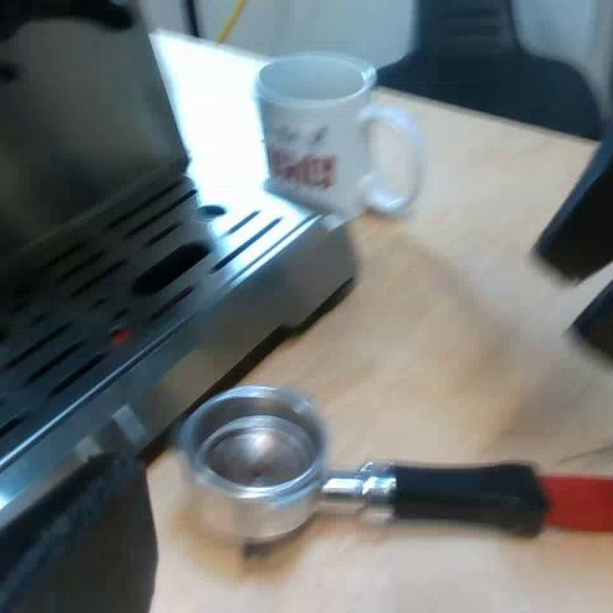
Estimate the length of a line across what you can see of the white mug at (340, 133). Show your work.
Physical size ≈ 10.2 cm
Opposite edges: (264, 140), (416, 128)
Size in the image = √((416 - 264)² + (140 - 128)²) = 152 px
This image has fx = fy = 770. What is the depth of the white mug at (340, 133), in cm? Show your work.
Distance from the camera = focal length × physical size / size in the image = 770 × 10.2 / 152 = 51.7 cm
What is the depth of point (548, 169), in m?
0.612
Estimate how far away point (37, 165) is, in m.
0.419
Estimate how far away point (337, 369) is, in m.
0.440
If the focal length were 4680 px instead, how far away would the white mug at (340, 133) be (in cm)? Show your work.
Distance from the camera = focal length × physical size / size in the image = 4680 × 10.2 / 152 = 314.1 cm
